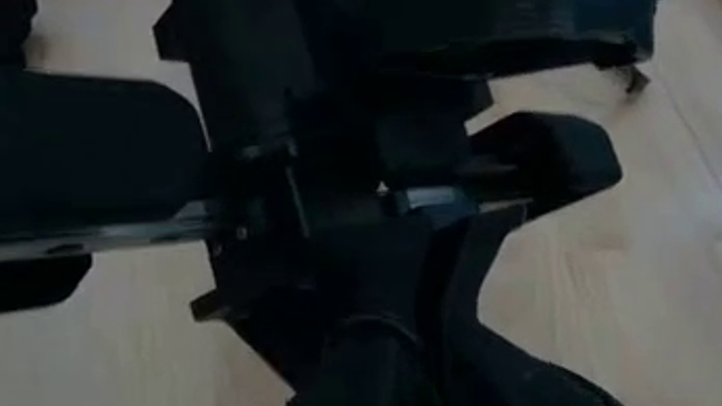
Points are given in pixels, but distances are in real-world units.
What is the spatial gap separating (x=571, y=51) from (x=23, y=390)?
243 millimetres

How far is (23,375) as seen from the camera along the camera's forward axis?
0.871 feet

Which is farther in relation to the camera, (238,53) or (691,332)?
(691,332)

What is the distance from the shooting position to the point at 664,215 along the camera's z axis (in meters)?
0.36

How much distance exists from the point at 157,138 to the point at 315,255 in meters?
0.04

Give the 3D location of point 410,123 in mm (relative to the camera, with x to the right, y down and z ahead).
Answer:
(11, -17, 144)

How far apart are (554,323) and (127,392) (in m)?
0.19

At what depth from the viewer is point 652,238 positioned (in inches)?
13.74

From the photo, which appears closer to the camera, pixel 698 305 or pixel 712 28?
pixel 698 305

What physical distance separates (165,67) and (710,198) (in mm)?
309

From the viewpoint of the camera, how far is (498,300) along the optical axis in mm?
315

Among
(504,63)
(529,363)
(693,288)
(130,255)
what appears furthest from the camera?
(693,288)

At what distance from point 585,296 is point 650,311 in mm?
32

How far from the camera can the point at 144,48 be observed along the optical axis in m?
0.38

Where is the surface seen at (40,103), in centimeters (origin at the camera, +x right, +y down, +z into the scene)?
(-4.4, -1.4, 9.3)

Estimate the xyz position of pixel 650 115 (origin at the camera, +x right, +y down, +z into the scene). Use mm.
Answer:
(172, -52, 405)

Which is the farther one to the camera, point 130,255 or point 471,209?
point 130,255

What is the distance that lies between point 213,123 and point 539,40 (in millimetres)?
68

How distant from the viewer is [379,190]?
139mm

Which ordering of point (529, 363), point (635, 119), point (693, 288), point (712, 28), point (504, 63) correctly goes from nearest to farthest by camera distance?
point (529, 363), point (504, 63), point (693, 288), point (635, 119), point (712, 28)

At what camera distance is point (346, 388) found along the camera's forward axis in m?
0.08

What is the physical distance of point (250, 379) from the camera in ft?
0.91

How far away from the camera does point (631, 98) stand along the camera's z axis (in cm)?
41.2
